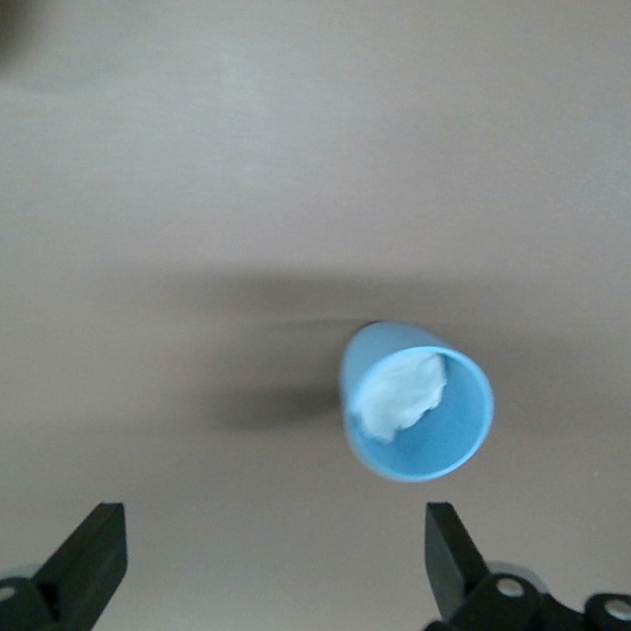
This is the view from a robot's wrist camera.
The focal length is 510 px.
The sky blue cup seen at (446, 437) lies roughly seventeen centimetres from the fingertips.
